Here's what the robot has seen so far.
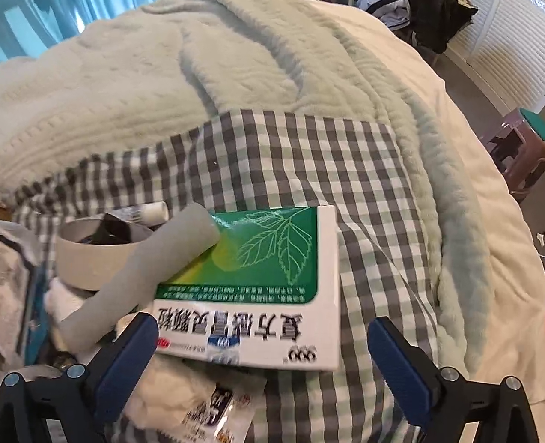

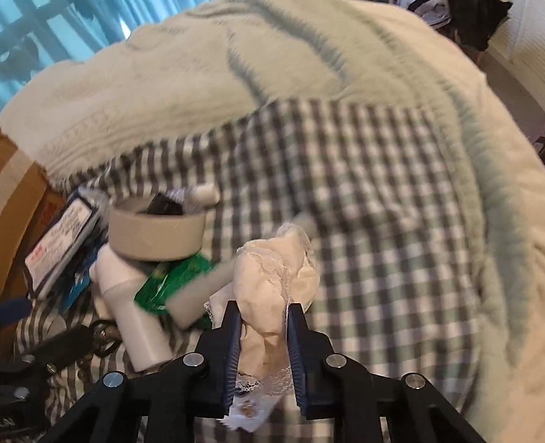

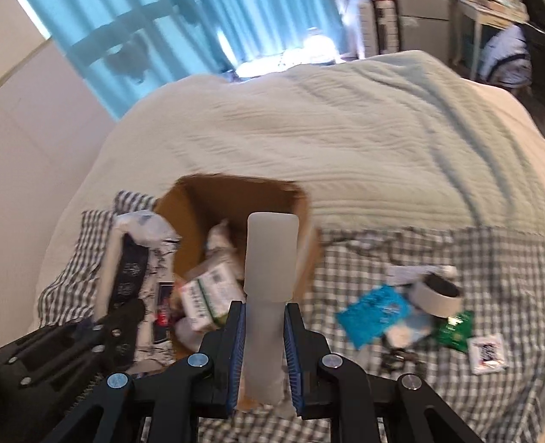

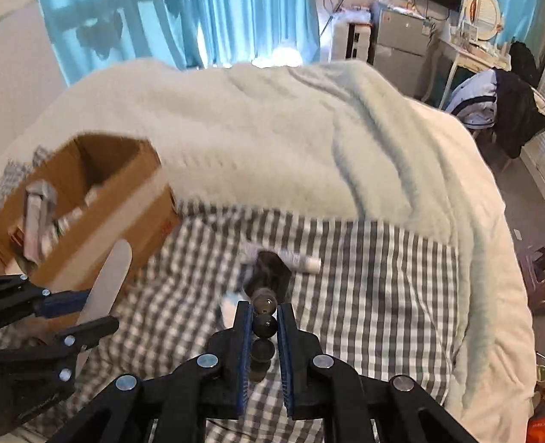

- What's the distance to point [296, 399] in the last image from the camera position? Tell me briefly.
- It's roughly 6.2 cm from the lens.
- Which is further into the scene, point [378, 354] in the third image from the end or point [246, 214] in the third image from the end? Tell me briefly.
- Point [246, 214] in the third image from the end.
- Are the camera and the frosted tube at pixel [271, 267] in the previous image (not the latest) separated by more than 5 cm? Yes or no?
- yes
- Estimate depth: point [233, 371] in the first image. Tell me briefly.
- 13.3 cm or so.
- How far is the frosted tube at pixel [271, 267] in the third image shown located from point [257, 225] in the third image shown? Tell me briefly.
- Approximately 2.0 cm.
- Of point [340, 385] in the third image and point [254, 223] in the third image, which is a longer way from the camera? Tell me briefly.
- Point [254, 223] in the third image.
